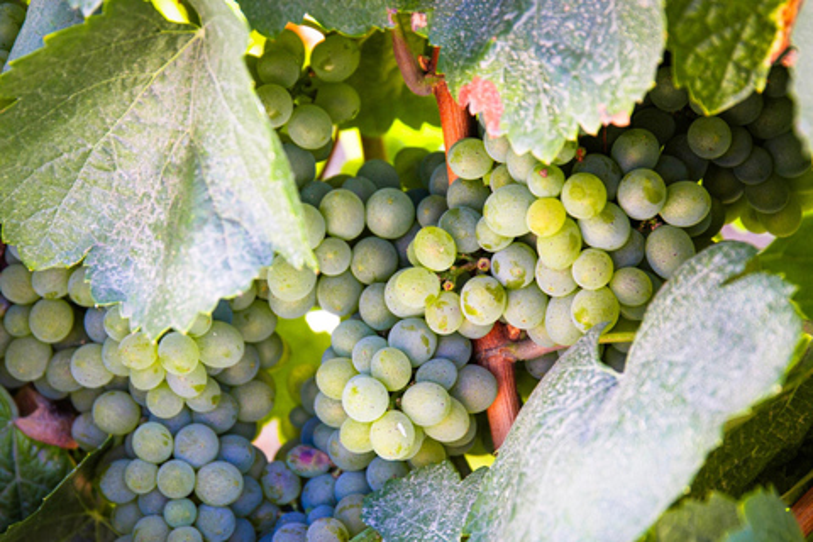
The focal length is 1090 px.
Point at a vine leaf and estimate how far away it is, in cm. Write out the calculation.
Pixel: (387, 92)
Opposite edges: (365, 39), (415, 129)
Apparent span = sqrt((415 - 365)**2 + (129 - 39)**2) = 103 px
Physical span ~ 3.3 cm
Distance = focal length * physical span / apparent span = 1090 * 3.3 / 103 = 34.9 cm
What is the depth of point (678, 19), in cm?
25.3
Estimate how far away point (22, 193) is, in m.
0.278
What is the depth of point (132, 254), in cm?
27.7
